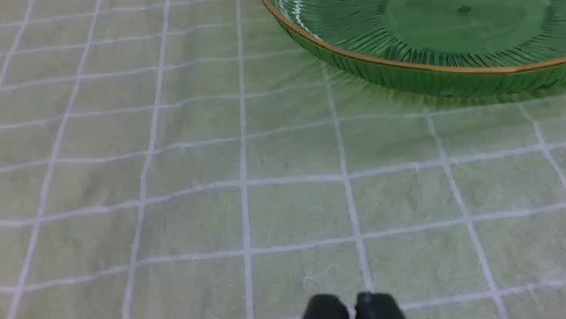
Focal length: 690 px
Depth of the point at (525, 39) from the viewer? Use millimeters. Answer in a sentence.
The range from the camera to the point at (525, 39) is 399 mm.
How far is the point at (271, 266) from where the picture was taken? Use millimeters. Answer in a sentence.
The depth of the point at (271, 266) is 292 mm.
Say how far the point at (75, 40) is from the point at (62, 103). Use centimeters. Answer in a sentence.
Between the point at (75, 40) and the point at (62, 103), the distance is 7.0 cm.
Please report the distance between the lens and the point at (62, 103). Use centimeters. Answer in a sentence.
The point at (62, 103) has a depth from the camera of 40.7 cm.
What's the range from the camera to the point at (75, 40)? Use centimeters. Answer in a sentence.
The point at (75, 40) is at a depth of 46.1 cm.
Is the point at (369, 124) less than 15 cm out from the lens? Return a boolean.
False
